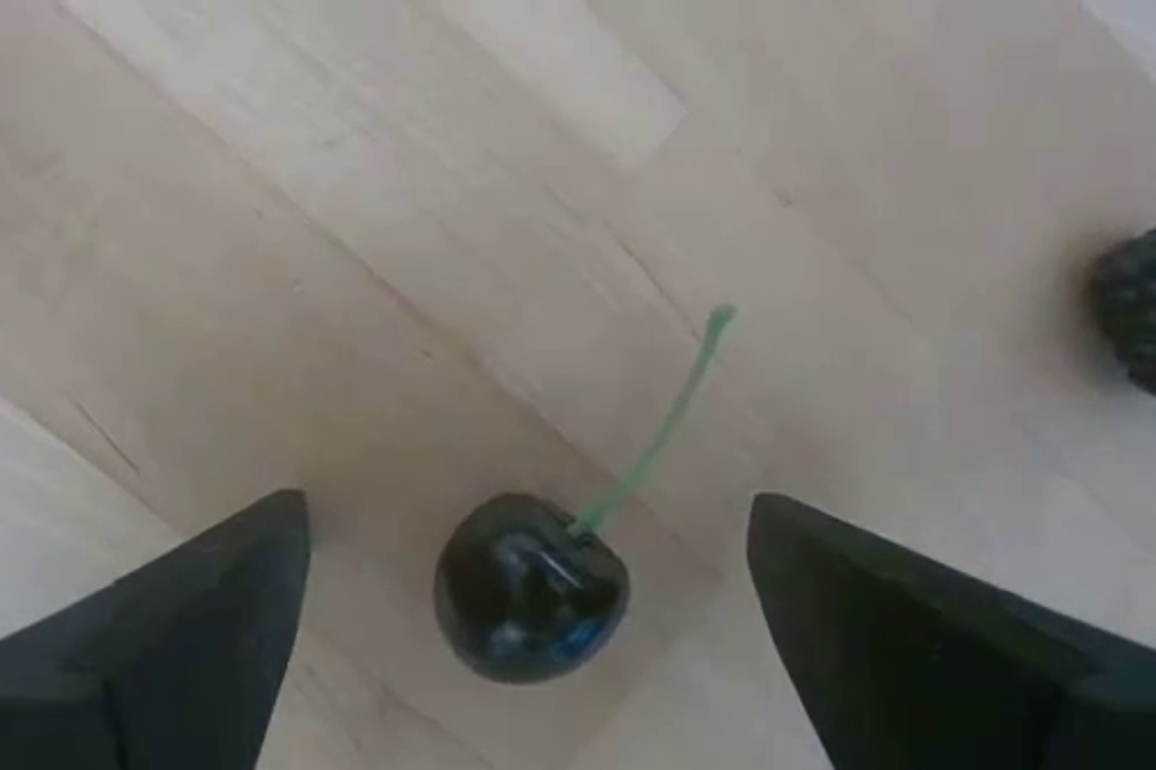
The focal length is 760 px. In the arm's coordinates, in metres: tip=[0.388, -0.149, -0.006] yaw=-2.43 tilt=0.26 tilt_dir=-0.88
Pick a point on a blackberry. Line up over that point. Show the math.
Blackberry: at (1152, 267)
Spot straight below the gripper: (548, 543)
Offset right in the image ~ 0.084 m
Offset up in the image ~ 0.040 m
Image right, in the arm's axes = (cos(yaw), sin(yaw)) = (cos(-2.43), sin(-2.43)) = (-0.757, -0.653)
Image up, in the arm's axes = (-sin(yaw), cos(yaw)) = (0.653, -0.757)
Move = offset right * image right + offset up * image up = 0.084 * (-0.757, -0.653) + 0.040 * (0.653, -0.757) = (-0.037, -0.085) m
Target = tip + move = (0.388, -0.149) + (-0.037, -0.085) = (0.351, -0.234) m
Distance to move = sqrt((-0.037)**2 + (-0.085)**2) = 0.093 m
Already lined up (within 0.02 m)? 0.093 >= 0.02, so no
